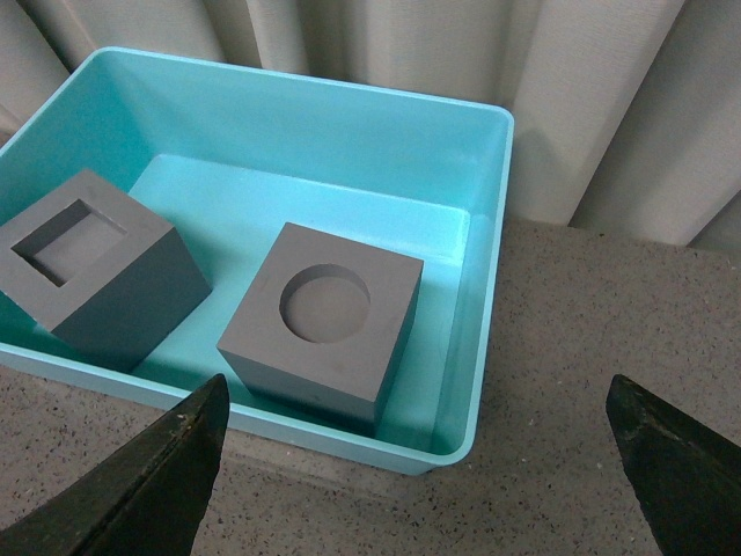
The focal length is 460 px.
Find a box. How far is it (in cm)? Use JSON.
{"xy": [104, 272], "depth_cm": 26.8}
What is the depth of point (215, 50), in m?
0.347
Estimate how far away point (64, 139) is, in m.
0.334
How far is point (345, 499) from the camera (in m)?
0.279
